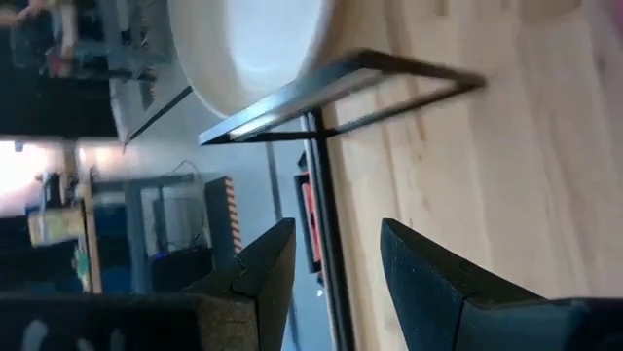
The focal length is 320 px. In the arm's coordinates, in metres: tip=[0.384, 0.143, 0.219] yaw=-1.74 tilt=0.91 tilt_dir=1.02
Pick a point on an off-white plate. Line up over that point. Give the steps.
Off-white plate: pixel (247, 40)
Spot straight below the gripper: (541, 192)
Offset right in the picture: about -0.186 m
Offset up in the picture: about 0.136 m
Picture right, in the arm's axes = (cos(yaw), sin(yaw)) = (cos(-1.74), sin(-1.74)) = (-0.168, -0.986)
Picture up, in the arm's axes = (-sin(yaw), cos(yaw)) = (0.986, -0.168)
Move = offset right * picture right + offset up * picture up = -0.186 * (-0.168, -0.986) + 0.136 * (0.986, -0.168) = (0.165, 0.161) m
New position = tip + move = (0.384, 0.143) + (0.165, 0.161) = (0.549, 0.304) m
Length of the move = sqrt(0.165^2 + 0.161^2) = 0.231 m
Already lined up (within 0.02 m)? 0.231 >= 0.02, so no
